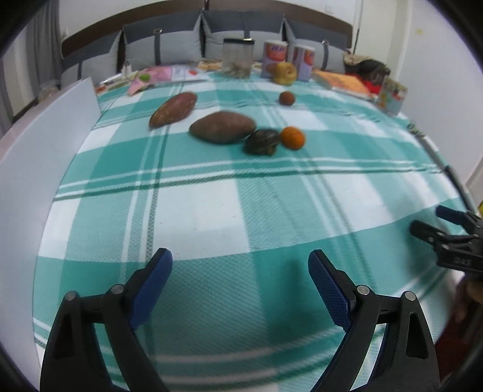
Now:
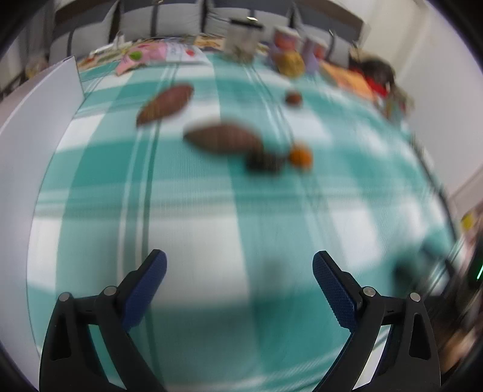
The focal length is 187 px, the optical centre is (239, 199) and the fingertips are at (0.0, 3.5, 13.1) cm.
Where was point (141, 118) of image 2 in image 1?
[152, 121]
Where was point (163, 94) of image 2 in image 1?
[171, 100]
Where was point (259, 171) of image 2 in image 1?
[257, 154]
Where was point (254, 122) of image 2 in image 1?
[250, 115]
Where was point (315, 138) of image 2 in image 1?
[308, 125]
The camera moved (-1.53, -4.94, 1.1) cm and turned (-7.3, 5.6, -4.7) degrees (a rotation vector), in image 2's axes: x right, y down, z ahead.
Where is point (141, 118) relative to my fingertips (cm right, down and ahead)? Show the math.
Same point in image 1: (152, 121)
Lens distortion: noticeable, but triangulation still works here
Without the rotation = (152, 121) rotated by (7.3, -5.6, 4.7) degrees = (130, 77)
Shift in y = 77 - 118 = -41 px
Pixels from centre = 77 - 199 = -122 px
Depth = (focal length * move down - pixels from centre * move ahead) / shift = (187 * (-4.94) - (-122) * 1.1) / (-41) = (-923.78 - (-134.2)) / (-41) = -789.58 / (-41) = 19.3 cm
Right of the camera ~ -12.2 cm
Down from the camera ~ -10.1 cm
Offset = (right, down, depth) - fingertips = (-12.2, -10.1, 19.3) - (0.0, 3.5, 13.1) = (-12.2, -13.6, 6.2) cm
Would closing now pinch that exact spot? no
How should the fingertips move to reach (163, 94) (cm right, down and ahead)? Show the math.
Same point in image 1: (171, 100)
Lens distortion: noticeable, but triangulation still works here
Without the rotation = (171, 100) rotated by (7.3, -5.6, 4.7) degrees = (153, 55)
Shift in y = 55 - 94 = -39 px
Pixels from centre = 55 - 199 = -144 px
Depth = (focal length * move down - pixels from centre * move ahead) / shift = (187 * (-4.94) - (-144) * 1.1) / (-39) = (-923.78 - (-158.4)) / (-39) = -765.38 / (-39) = 19.6 cm
Right of the camera ~ -9.6 cm
Down from the camera ~ -13.4 cm
Offset = (right, down, depth) - fingertips = (-9.6, -13.4, 19.6) - (0.0, 3.5, 13.1) = (-9.6, -16.9, 6.5) cm
Would closing now pinch that exact spot? no
